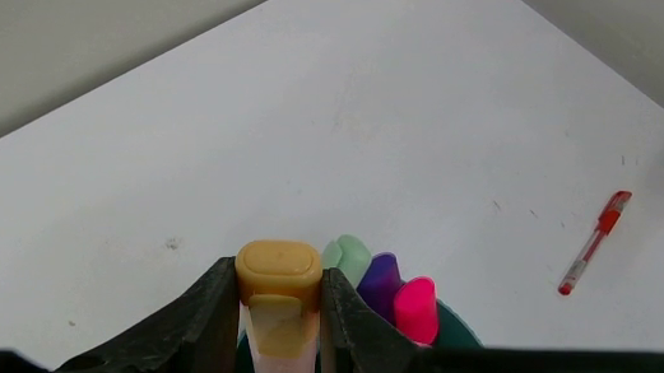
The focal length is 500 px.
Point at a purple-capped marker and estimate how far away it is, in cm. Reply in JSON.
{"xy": [380, 285], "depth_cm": 24.6}
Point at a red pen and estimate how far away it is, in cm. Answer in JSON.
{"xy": [614, 206], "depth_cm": 46.4}
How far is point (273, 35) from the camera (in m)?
0.471
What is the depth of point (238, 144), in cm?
40.4
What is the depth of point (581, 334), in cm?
39.6
